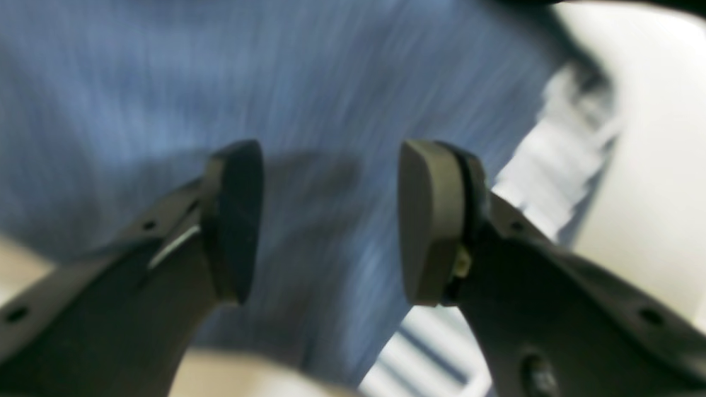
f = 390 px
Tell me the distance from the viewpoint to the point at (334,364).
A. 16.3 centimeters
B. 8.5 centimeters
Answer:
A. 16.3 centimeters
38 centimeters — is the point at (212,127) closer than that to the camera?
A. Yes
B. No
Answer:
A. Yes
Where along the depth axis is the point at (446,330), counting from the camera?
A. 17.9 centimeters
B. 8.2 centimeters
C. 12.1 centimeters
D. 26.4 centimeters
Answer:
A. 17.9 centimeters
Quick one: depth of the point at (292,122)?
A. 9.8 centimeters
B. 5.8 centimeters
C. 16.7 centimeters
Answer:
C. 16.7 centimeters
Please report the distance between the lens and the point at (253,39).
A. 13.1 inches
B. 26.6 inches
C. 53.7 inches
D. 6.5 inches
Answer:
D. 6.5 inches
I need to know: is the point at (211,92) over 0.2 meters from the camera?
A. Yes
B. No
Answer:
B. No
